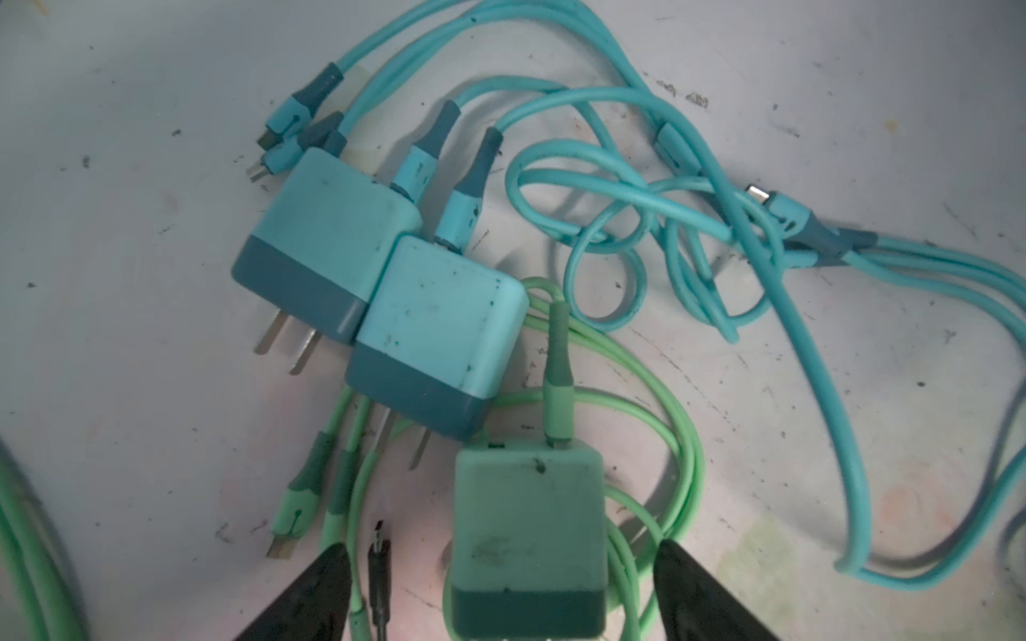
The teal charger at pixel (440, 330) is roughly 4.2 centimeters across.
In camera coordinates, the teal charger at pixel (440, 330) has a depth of 9.8 centimeters.
